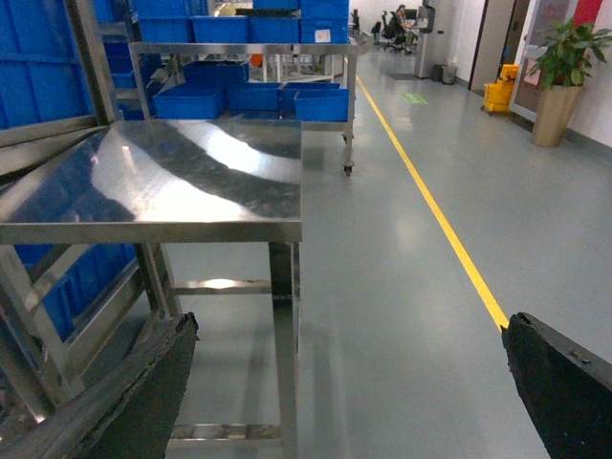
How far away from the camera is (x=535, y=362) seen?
87mm

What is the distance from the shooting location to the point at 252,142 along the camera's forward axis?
0.940m

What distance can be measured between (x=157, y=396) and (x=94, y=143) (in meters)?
1.017

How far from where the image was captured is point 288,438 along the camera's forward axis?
35.53 inches

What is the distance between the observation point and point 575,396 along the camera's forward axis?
0.077m

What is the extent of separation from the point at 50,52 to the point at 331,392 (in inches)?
48.23

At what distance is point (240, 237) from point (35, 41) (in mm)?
774

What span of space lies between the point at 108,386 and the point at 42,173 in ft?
2.839

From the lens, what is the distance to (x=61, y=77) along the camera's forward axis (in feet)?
3.237

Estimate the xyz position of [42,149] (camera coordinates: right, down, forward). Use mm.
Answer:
(-578, -190, 821)

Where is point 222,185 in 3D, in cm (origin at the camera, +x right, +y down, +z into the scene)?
(-16.6, -9.8, 71.2)

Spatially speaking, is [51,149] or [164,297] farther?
[164,297]

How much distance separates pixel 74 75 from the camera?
1.033 m

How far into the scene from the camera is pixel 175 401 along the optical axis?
0.089 metres

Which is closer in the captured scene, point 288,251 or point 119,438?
point 119,438

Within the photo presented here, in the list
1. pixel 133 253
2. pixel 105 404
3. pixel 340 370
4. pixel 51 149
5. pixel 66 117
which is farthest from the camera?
pixel 133 253

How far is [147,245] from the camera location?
1276mm
